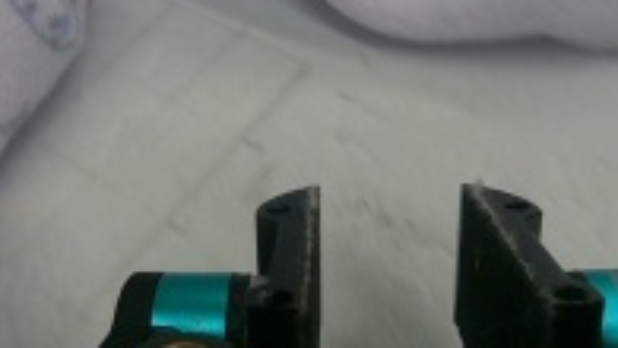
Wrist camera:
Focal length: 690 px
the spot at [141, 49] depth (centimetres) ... 16.3
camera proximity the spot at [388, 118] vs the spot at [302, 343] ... spot at [302, 343]
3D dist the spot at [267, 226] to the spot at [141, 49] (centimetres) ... 8.5
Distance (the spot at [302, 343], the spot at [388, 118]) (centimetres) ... 8.1
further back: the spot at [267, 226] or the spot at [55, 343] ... spot at [55, 343]
